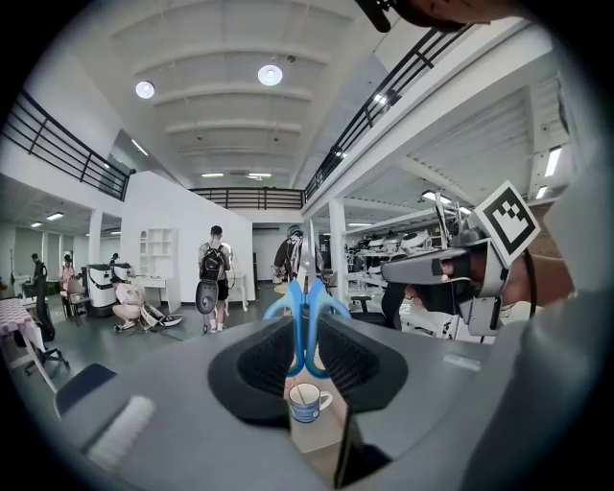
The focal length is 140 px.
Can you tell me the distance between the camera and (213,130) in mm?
4145

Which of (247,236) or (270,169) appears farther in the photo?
(270,169)

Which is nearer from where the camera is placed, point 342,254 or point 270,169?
point 342,254

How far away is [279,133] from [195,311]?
21.692 feet

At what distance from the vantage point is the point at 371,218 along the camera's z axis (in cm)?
551.7

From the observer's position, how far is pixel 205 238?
9.914 feet

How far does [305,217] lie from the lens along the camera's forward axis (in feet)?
16.543

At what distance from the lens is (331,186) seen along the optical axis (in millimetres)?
2993

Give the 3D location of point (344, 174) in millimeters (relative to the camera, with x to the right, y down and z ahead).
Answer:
(700, -1304, 2460)

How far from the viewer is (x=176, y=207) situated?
2.747m

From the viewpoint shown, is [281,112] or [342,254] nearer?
[342,254]

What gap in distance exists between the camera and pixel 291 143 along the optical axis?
5.567m

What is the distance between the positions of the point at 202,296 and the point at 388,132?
10.445 feet

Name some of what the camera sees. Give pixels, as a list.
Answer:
- blue-banded cup (309, 402)
- scissors (307, 322)

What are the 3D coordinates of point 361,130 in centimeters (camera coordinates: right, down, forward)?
(97.9, -205.8, 211.8)

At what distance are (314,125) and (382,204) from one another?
11.112ft

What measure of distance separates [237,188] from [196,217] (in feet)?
7.418

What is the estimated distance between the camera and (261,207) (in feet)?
16.478
